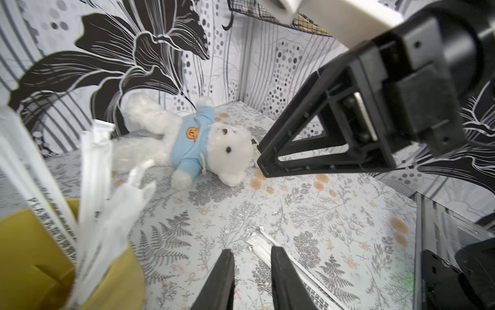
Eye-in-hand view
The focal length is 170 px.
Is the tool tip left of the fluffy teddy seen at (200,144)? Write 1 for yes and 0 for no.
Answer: 0
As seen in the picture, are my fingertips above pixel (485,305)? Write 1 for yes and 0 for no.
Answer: 1
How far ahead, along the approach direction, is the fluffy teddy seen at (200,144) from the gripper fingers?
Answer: about 29.4 cm
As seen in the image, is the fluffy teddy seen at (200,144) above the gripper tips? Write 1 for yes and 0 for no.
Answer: 1
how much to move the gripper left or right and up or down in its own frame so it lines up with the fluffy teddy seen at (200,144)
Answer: 11.2 cm left and 6.6 cm down
